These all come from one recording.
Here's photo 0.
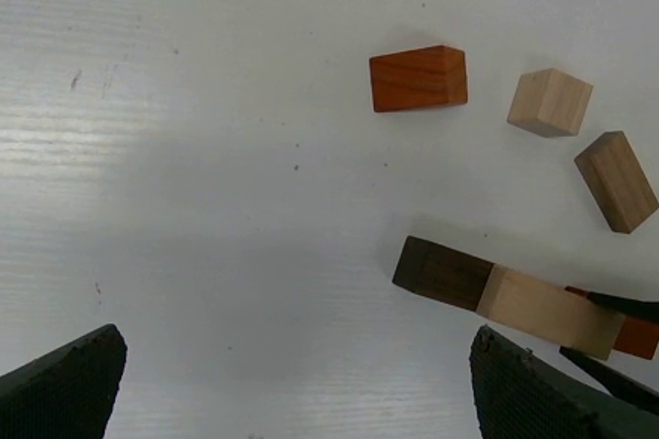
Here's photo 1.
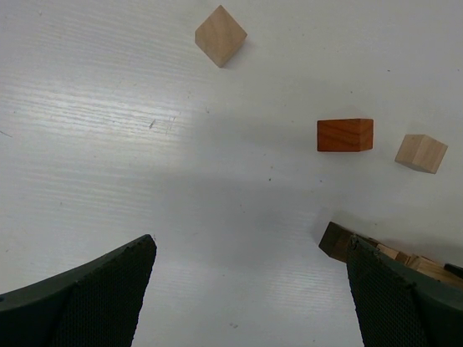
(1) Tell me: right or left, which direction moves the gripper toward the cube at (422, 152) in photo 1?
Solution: Right.
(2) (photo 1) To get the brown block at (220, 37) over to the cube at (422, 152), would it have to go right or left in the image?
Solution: Right.
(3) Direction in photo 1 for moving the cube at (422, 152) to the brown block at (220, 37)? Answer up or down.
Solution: Up.
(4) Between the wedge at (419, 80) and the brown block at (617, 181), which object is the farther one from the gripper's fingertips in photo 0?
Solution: The brown block.
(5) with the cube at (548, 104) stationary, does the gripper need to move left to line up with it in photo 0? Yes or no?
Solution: No.
